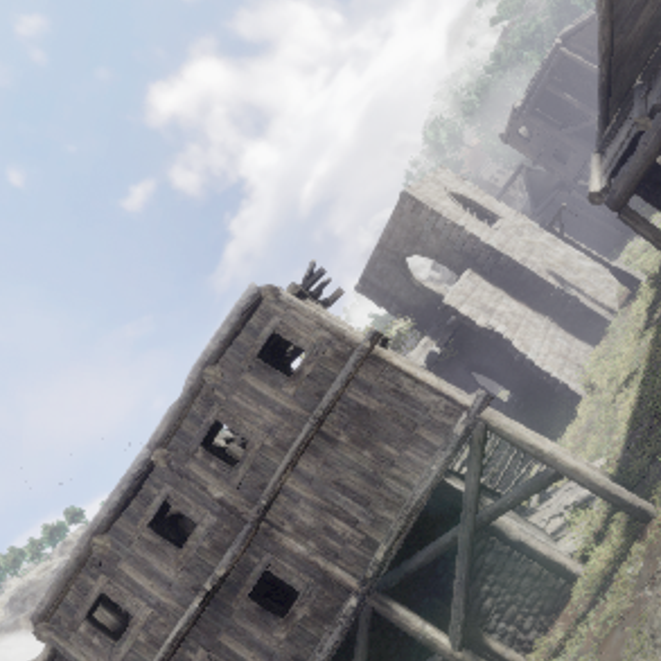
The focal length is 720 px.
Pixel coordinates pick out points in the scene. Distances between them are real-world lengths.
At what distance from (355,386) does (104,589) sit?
7025 mm

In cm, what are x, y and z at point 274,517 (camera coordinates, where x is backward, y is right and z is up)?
(-1635, -114, -412)

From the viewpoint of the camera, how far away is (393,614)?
50.9 ft

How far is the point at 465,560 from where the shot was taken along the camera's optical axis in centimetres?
1542

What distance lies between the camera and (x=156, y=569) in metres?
16.7

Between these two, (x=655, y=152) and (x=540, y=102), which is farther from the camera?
(x=540, y=102)

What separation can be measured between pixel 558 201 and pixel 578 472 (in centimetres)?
3779

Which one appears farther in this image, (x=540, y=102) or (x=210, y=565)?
(x=540, y=102)

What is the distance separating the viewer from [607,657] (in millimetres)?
12960

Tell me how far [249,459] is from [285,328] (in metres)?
3.02

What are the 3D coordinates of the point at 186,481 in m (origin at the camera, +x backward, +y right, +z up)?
(-16.88, -3.10, -3.37)

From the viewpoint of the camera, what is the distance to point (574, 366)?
96.6 ft

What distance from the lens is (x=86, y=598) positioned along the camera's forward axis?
1686cm

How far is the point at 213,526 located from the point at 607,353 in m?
19.5

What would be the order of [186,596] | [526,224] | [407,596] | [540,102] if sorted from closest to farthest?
[186,596] < [407,596] < [526,224] < [540,102]

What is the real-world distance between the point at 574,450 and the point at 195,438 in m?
15.1

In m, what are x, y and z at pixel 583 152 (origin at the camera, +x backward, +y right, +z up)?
(-44.03, 16.19, 11.40)

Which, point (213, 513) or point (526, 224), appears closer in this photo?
point (213, 513)

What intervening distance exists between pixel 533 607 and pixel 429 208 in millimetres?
20341

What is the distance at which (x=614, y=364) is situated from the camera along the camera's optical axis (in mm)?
26474

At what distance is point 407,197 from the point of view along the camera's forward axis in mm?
33489

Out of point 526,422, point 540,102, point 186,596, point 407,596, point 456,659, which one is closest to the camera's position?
point 456,659

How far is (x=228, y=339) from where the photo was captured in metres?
17.0
